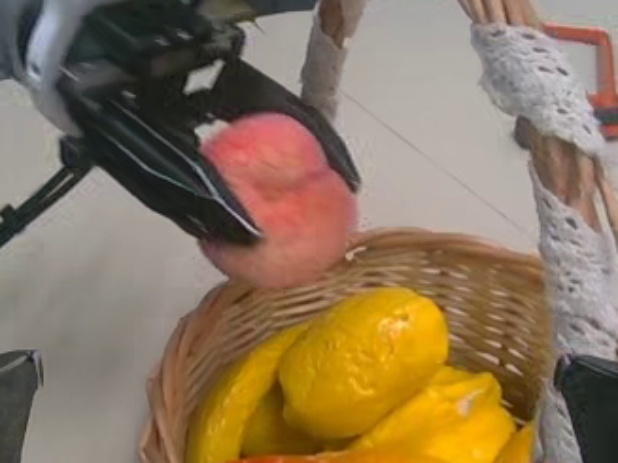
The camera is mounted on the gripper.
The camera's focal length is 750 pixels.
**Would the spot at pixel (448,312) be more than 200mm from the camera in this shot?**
yes

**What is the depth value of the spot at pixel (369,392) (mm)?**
approximately 294mm

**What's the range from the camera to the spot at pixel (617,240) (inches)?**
approximately 6.6in

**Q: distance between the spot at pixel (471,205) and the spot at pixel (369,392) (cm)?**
approximately 28.2cm

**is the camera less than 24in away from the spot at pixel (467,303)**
yes

